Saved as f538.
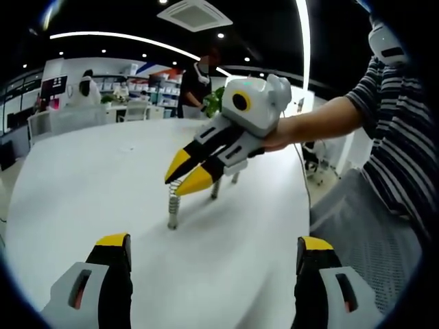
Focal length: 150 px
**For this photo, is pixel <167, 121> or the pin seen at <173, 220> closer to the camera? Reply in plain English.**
That's the pin seen at <173, 220>.

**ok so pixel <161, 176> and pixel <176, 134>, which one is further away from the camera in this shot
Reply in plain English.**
pixel <176, 134>

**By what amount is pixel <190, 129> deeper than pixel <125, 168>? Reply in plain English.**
Around 24.1 inches deeper.

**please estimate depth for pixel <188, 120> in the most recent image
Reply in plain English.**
Approximately 52.3 inches.

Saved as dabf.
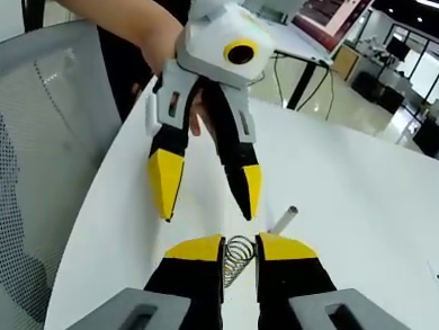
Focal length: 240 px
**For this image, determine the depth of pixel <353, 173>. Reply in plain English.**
Somewhere near 18.1 inches.

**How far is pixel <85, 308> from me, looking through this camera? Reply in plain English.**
It's about 6.4 inches away.

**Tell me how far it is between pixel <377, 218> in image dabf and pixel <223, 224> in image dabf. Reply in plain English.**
About 11.8 inches, straight-line.

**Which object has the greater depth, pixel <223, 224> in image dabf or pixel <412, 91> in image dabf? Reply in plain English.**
I'd go with pixel <412, 91> in image dabf.

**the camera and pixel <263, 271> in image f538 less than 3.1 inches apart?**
no

